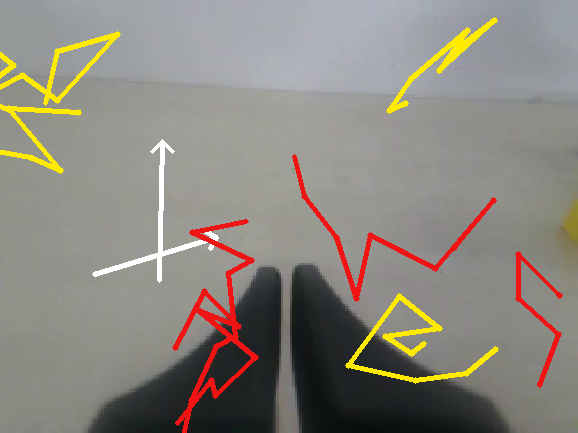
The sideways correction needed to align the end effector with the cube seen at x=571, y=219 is ten inches to the right.
